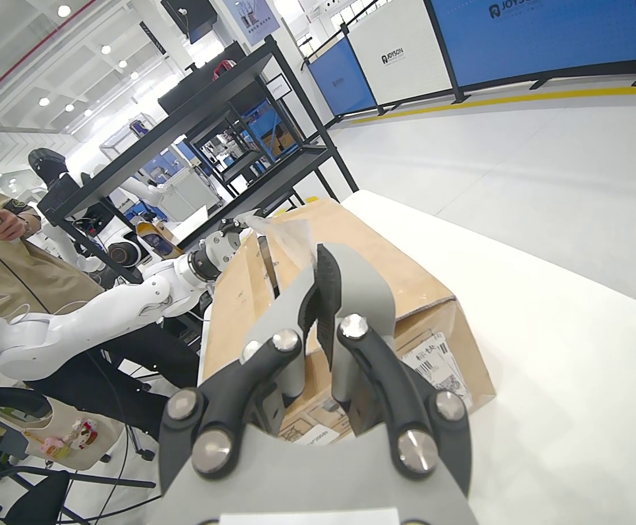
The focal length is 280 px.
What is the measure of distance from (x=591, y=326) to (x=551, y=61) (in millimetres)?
2113

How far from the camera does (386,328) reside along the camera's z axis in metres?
0.095

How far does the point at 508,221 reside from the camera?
45.21 inches

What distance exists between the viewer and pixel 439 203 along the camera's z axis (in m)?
1.495

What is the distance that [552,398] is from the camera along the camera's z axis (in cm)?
23.1

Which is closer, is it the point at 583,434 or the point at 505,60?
the point at 583,434

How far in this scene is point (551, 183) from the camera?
1.145 metres

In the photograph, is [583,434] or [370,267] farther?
[583,434]

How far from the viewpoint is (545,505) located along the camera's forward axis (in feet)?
0.624

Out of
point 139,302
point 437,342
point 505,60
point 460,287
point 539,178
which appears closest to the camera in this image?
point 437,342

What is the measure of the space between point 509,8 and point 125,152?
2.220 meters

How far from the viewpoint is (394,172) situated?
204.5cm

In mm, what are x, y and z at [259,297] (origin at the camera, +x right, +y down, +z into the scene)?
(-62, 39, 296)

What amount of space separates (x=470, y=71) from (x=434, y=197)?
1232 mm

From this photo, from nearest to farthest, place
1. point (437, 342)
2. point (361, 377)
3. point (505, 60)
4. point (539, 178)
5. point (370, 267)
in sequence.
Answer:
point (361, 377)
point (370, 267)
point (437, 342)
point (539, 178)
point (505, 60)

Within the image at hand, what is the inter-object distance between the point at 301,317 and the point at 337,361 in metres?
0.020

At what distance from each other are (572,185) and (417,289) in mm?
1409

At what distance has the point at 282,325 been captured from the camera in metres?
0.092

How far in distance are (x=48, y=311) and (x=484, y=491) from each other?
1022 mm

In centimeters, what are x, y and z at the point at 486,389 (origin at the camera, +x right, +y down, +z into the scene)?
(15.3, 11.7, 24.3)

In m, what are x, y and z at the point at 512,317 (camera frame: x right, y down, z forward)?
(0.222, 0.065, 0.300)

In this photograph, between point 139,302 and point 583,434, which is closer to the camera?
point 583,434

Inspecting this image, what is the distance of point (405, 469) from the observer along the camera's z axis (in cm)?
5.3
